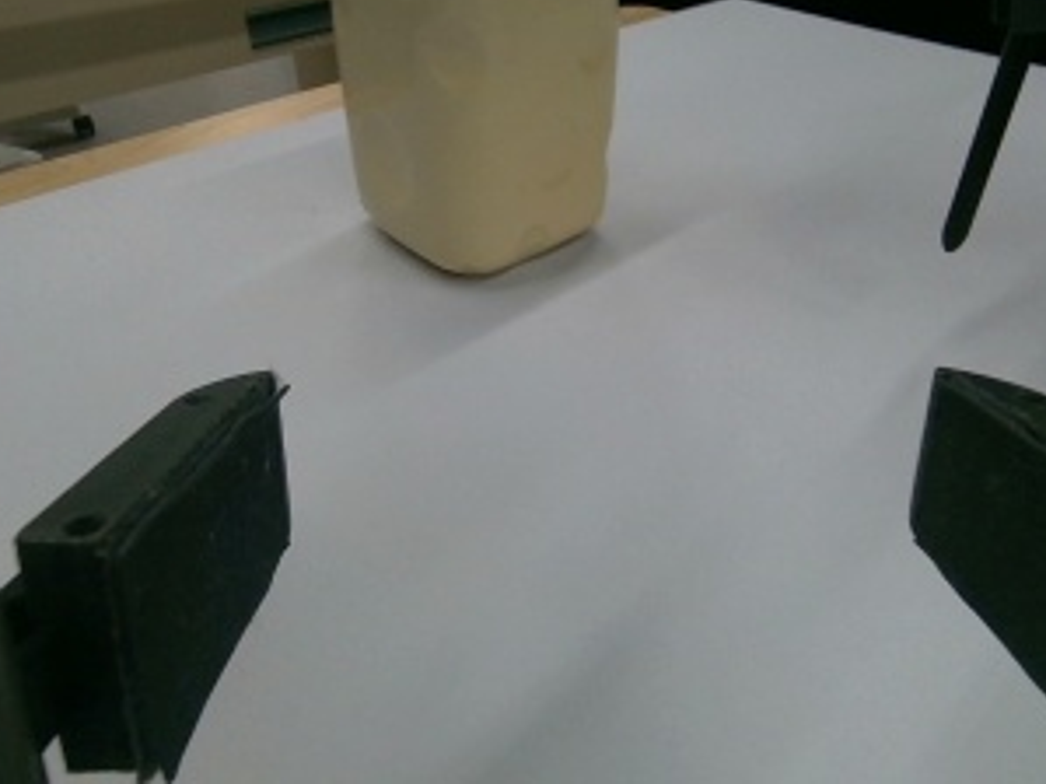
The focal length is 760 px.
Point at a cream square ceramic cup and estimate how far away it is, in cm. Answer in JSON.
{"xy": [474, 22], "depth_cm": 22.2}
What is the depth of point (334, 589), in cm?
18.0
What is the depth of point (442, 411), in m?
0.23
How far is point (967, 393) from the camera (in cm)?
8.4
